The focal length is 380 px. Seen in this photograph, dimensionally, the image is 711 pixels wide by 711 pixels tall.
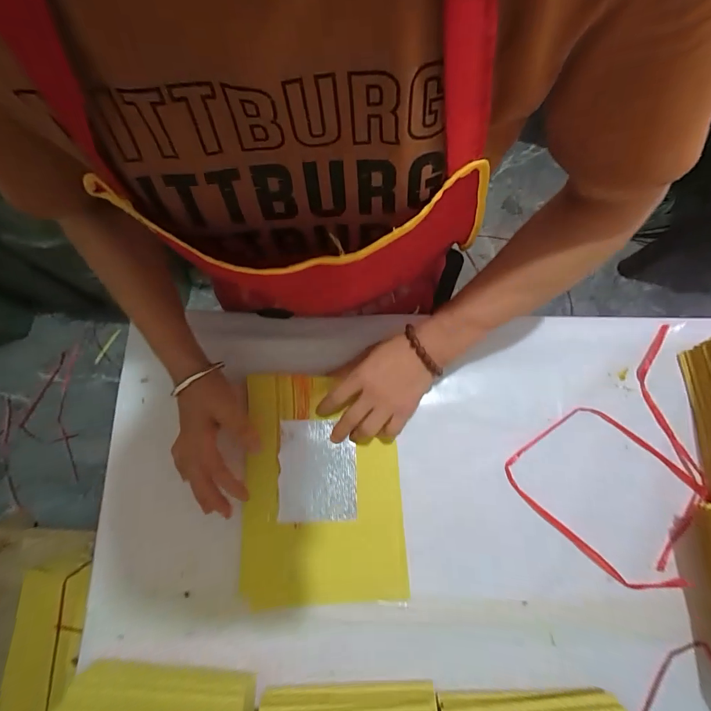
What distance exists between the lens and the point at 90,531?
1.206m

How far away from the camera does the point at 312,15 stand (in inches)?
5.48

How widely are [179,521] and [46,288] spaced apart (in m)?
1.414

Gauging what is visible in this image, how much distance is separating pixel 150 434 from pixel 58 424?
1198 mm

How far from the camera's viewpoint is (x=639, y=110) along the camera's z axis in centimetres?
20.7

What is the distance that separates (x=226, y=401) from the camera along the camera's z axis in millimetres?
362

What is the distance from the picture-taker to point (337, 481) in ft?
1.327

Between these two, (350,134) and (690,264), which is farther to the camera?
(690,264)

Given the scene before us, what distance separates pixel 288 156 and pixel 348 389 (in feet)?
0.768

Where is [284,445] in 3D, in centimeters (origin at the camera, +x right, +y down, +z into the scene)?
(-7.7, 9.8, 41.1)

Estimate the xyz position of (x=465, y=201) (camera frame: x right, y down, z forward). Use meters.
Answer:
(0.073, -0.102, 0.252)

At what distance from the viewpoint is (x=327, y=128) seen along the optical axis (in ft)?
0.579

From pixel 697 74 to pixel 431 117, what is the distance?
5.47 inches

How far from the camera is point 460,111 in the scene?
0.580 ft

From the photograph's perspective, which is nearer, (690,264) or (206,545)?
(206,545)

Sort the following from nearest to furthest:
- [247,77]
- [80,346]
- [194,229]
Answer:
[247,77], [194,229], [80,346]

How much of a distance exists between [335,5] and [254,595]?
44.1 centimetres

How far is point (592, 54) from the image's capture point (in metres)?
0.183

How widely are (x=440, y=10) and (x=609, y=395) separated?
16.65 inches

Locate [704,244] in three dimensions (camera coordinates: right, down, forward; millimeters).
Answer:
(1358, -430, 1469)

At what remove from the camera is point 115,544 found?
39.1 centimetres

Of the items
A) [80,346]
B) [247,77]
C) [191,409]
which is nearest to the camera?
[247,77]

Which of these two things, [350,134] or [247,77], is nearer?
[247,77]
